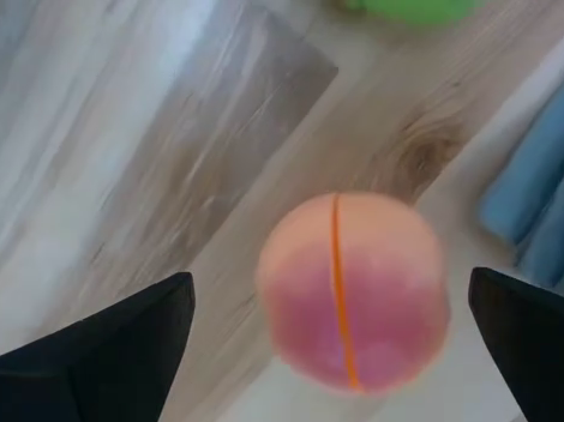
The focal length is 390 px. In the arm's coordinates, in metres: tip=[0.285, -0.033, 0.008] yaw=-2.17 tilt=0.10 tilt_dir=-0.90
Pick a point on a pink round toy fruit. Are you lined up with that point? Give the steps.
Pink round toy fruit: at (351, 275)
Where the gripper would land: (329, 287)
Gap right in the picture ≈ 0.001 m
Gap up in the picture ≈ 0.013 m
Picture right, in the arm's axes = (cos(yaw), sin(yaw)) = (cos(-2.17), sin(-2.17)) = (-0.564, -0.826)
Picture up, in the arm's axes = (-sin(yaw), cos(yaw)) = (0.826, -0.564)
Move = gap right × picture right + gap up × picture up = 0.001 × (-0.564, -0.826) + 0.013 × (0.826, -0.564) = (0.010, -0.008) m
New position = tip + move = (0.285, -0.033) + (0.010, -0.008) = (0.295, -0.041) m
Length of the move = √(0.010² + (-0.008)²) = 0.013 m
Lined up (within 0.02 m)? 0.013 < 0.02, so yes
